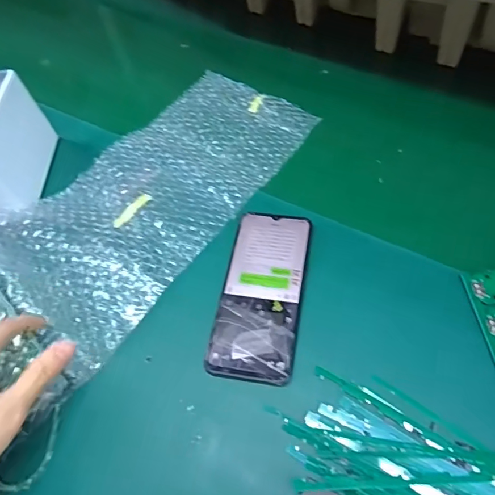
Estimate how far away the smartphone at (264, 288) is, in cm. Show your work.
Opposite edges: (273, 215), (246, 380)
Physical size across the line of sight ≈ 15.5 cm
Apparent size = √((273 - 246)² + (380 - 215)²) = 167 px
Focal length ≈ 420 px
Depth = focal length · physical size / apparent size = 420 · 15.5 / 167 = 39.0 cm
